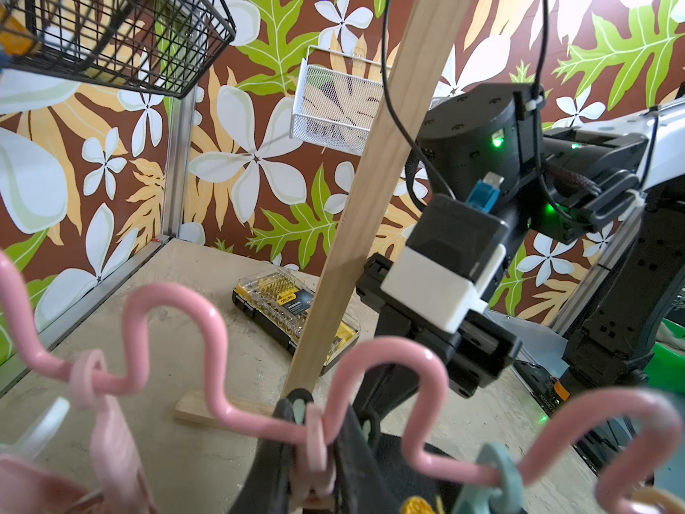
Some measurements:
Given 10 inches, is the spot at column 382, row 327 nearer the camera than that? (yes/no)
Yes.

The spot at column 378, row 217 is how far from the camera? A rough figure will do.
8 inches.

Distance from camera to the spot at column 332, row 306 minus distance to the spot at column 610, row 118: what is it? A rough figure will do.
-16 inches.

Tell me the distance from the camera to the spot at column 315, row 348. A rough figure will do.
10 inches.

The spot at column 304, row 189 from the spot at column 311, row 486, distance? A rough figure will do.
24 inches.

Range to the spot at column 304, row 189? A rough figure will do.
25 inches.

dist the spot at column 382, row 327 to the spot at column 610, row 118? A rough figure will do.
30 inches.

